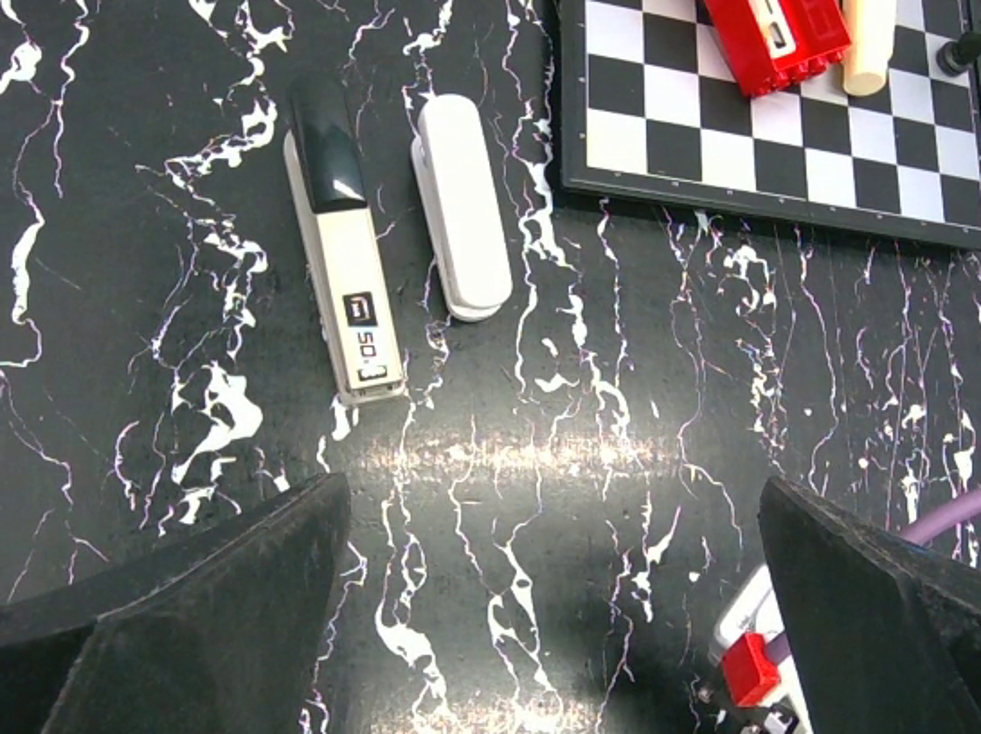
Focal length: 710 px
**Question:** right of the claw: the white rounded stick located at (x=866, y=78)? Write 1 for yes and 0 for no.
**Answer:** 1

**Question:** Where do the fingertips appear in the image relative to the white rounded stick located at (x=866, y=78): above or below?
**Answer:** Below.

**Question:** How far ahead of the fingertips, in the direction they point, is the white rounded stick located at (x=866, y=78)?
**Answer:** 0.360 m.

